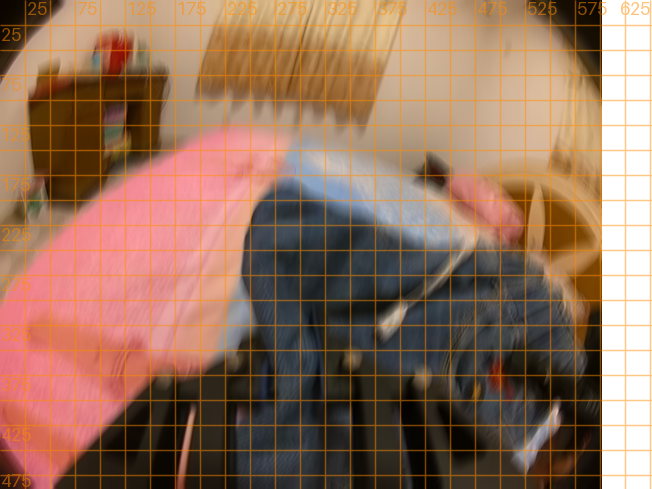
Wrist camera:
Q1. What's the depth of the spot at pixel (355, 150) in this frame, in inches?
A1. 74.3 in.

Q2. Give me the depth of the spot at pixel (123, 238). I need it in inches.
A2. 10.3 in.

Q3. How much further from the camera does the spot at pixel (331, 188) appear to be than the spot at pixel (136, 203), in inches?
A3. 12.0 in.

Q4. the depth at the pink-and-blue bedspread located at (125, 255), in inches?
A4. 9.5 in.

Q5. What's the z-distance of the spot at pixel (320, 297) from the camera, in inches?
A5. 4.6 in.

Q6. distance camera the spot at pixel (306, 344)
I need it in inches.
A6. 3.6 in.

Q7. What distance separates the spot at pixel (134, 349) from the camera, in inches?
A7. 6.6 in.

